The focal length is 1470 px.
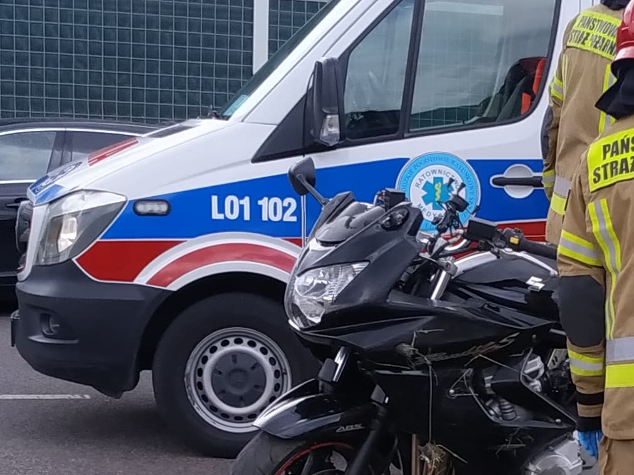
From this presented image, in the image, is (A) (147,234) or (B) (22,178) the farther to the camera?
(B) (22,178)

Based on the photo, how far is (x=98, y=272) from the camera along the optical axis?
7041 millimetres

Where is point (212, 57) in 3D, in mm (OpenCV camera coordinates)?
(-1158, -2058, 17281)

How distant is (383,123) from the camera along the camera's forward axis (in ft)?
22.2

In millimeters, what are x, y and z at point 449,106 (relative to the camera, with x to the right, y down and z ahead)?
(606, -600, 6750)

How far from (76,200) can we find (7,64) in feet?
33.6

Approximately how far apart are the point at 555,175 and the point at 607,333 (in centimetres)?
229

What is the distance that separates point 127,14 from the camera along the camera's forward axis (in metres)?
17.0

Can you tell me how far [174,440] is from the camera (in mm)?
7579

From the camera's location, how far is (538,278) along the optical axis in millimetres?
4488

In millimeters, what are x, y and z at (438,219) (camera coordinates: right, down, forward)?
(395, -58, 4783)

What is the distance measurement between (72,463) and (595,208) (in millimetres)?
3975

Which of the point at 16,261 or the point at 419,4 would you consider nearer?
the point at 419,4

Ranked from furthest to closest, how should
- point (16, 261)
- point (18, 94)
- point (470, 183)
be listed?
point (18, 94)
point (16, 261)
point (470, 183)

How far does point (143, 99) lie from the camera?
56.4 feet

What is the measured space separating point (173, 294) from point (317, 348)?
8.20 ft

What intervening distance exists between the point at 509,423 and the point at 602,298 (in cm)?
81

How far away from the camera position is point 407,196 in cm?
614

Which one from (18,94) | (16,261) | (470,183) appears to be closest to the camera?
(470,183)

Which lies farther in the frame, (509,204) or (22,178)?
(22,178)

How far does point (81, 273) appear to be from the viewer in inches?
278

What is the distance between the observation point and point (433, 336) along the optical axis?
171 inches

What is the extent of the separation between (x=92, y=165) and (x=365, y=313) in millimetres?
3206
